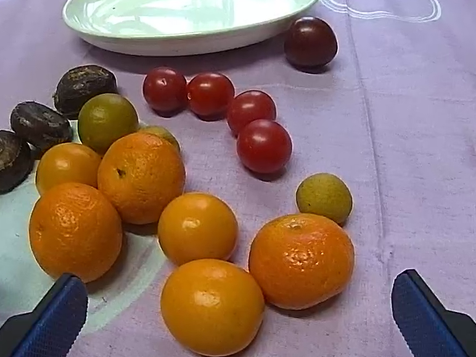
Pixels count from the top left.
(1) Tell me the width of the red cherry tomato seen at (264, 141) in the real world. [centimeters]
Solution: 2.9 cm
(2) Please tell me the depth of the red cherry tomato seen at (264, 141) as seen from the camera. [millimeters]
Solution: 199 mm
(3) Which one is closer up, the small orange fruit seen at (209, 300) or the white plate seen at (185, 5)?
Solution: The small orange fruit
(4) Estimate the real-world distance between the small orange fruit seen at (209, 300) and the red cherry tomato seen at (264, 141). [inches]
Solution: 3.8 in
